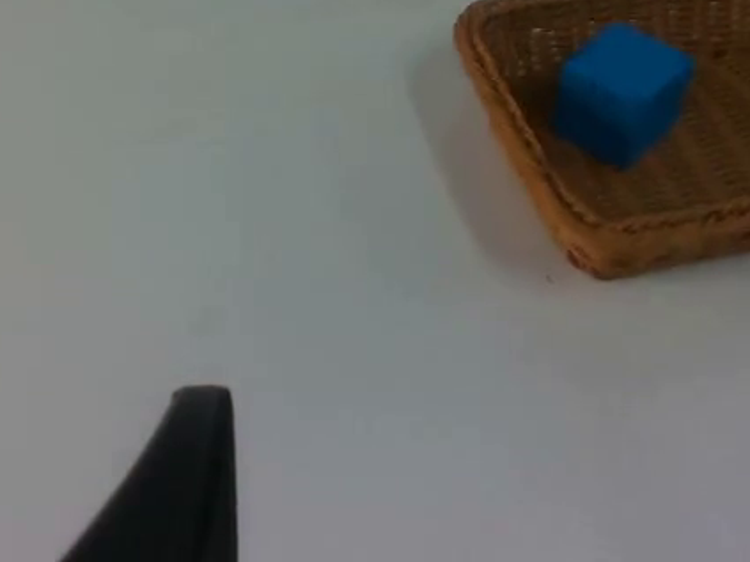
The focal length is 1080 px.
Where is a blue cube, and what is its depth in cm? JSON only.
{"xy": [621, 91], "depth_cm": 56.3}
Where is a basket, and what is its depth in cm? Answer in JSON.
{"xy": [610, 226], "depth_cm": 50.7}
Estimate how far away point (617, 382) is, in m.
0.525
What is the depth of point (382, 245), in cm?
58.2
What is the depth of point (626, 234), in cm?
50.4
